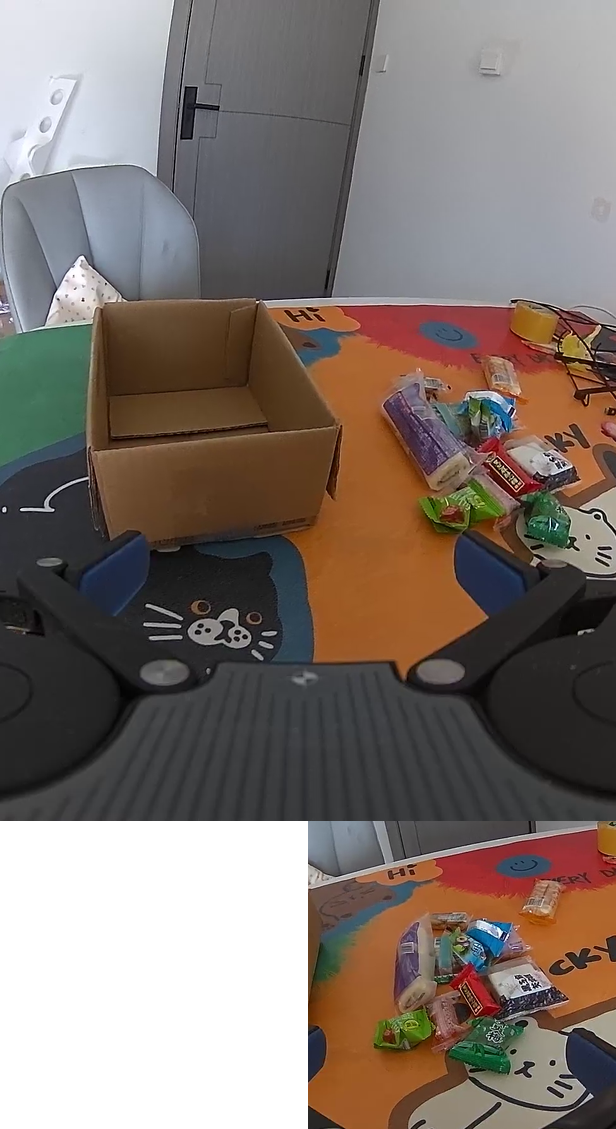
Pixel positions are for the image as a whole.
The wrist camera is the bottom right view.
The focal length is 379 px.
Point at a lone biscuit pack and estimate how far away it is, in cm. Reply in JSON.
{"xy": [543, 902], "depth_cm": 48.2}
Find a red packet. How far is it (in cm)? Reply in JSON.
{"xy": [476, 992], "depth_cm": 36.8}
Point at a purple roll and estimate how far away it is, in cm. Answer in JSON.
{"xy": [412, 964], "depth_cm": 39.6}
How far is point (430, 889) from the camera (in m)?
0.616
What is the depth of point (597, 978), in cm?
38.6
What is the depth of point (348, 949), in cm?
51.1
